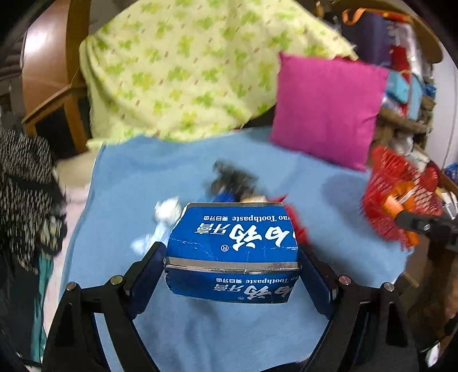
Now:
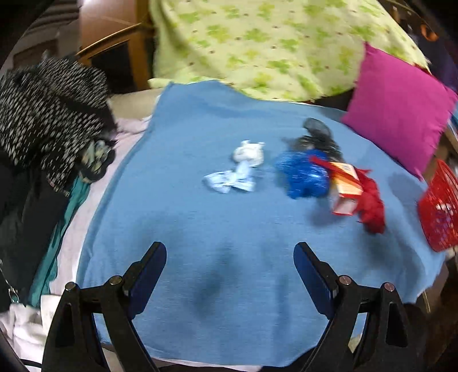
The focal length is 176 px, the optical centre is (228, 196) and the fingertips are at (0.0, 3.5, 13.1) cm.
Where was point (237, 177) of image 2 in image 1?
[154, 240]
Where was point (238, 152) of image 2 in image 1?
[156, 212]
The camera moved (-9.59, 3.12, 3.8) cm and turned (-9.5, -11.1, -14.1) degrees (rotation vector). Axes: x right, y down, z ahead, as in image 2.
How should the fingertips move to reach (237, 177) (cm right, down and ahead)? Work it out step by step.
In image 1: (154, 240)
Lens distortion: too large to triangulate
Estimated depth ≈ 28.7 cm
Right of the camera = (x - centre x) × depth / focal length = (237 - 228) × 28.7 / 176 = 1.5 cm
Down from the camera = (y - centre y) × depth / focal length = (177 - 196) × 28.7 / 176 = -3.1 cm
From the fingertips = (right, down, depth) - fingertips = (1.5, -3.1, 28.7) - (0.0, 3.5, 13.1) = (1.5, -6.6, 15.6) cm
Is that point where the fingertips would close? no
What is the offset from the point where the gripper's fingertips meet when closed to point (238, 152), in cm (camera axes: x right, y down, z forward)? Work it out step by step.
In image 1: (156, 212)
Lens distortion: too large to triangulate
Estimated depth ≈ 32.6 cm
Right of the camera ≈ 1.8 cm
Down from the camera ≈ -8.3 cm
From the fingertips = (right, down, depth) - fingertips = (1.8, -8.3, 32.6) - (0.0, 3.5, 13.1) = (1.8, -11.8, 19.5) cm
Is that point where the fingertips would close? no
